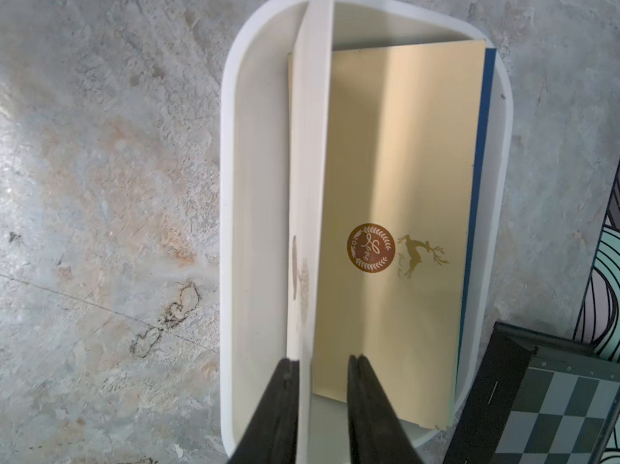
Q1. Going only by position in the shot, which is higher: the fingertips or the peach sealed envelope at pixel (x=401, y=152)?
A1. the peach sealed envelope at pixel (x=401, y=152)

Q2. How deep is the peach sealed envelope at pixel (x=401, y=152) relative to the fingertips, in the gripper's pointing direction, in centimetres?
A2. 7.7

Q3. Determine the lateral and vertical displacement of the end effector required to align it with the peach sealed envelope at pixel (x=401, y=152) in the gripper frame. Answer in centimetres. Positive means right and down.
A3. [4.0, -4.6]

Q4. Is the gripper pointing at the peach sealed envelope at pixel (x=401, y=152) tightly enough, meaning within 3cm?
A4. no

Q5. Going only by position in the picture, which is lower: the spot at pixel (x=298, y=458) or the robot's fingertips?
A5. the spot at pixel (x=298, y=458)

